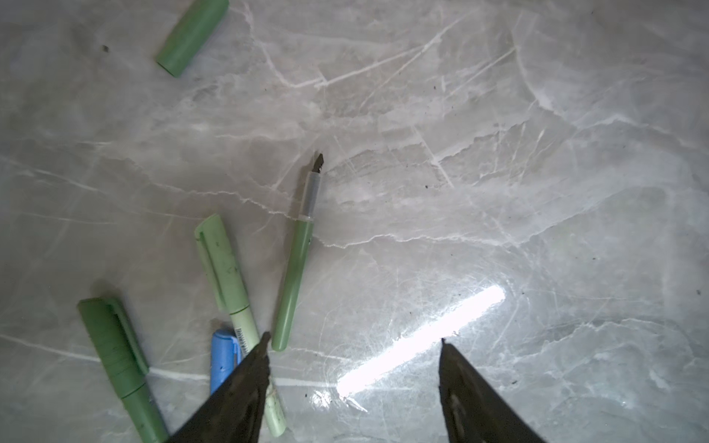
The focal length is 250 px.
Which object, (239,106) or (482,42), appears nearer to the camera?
(239,106)

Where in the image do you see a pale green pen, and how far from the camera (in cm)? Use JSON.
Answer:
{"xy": [230, 275], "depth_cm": 15.5}

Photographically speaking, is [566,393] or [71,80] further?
[566,393]

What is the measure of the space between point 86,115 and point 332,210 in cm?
16.2

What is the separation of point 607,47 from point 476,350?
0.247 meters

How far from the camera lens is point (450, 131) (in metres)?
0.183

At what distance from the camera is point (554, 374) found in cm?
19.5

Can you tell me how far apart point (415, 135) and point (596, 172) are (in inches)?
5.96

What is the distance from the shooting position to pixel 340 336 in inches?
6.85

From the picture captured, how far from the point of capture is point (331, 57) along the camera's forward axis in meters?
0.172

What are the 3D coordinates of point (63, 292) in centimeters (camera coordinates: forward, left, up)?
(15.4, 17.9, -4.1)

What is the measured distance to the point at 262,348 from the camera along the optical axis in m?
0.094

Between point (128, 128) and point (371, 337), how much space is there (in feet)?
0.668

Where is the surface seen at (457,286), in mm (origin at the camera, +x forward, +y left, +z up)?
(185, -76, -44)

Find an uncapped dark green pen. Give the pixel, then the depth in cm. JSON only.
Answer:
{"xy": [297, 261], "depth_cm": 16.4}

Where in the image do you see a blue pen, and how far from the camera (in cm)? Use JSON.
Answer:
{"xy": [223, 361], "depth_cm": 15.5}

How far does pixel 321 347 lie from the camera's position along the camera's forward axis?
173 mm

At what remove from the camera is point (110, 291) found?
0.157m

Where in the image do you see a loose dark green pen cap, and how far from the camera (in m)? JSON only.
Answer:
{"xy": [191, 35], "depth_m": 0.154}

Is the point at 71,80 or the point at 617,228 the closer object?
the point at 71,80

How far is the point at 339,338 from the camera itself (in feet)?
0.571
